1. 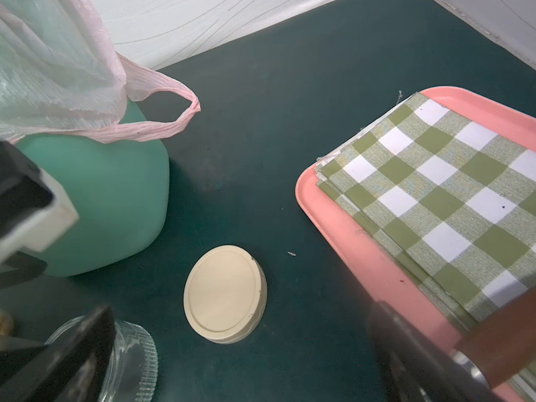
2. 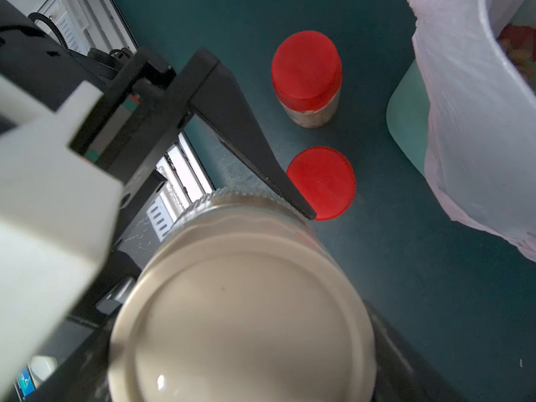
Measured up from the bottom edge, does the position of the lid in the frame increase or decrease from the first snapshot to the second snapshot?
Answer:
increase
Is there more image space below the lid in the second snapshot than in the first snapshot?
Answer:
yes
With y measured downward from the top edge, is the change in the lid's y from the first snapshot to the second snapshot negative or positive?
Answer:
negative
